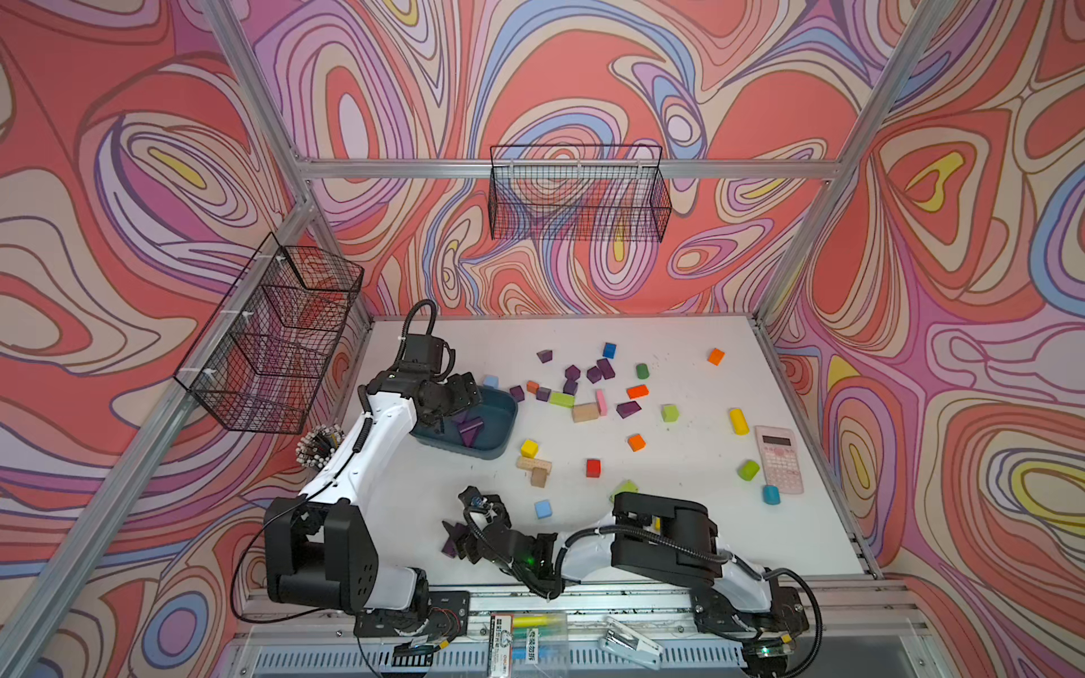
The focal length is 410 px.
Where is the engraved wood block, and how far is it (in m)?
(526, 463), 0.922 m
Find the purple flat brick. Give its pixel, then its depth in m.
(625, 409), 1.018 m
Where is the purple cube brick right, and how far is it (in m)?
(607, 370), 1.096 m
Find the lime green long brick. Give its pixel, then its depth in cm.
(564, 399), 104.3 cm
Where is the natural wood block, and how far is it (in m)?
(581, 413), 1.010 m
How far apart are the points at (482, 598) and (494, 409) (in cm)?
40.0
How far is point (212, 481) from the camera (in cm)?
69.8
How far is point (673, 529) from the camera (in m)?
0.53
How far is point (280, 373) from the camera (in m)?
0.76
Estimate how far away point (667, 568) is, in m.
0.49
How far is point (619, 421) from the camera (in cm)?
101.2
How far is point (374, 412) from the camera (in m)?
0.55
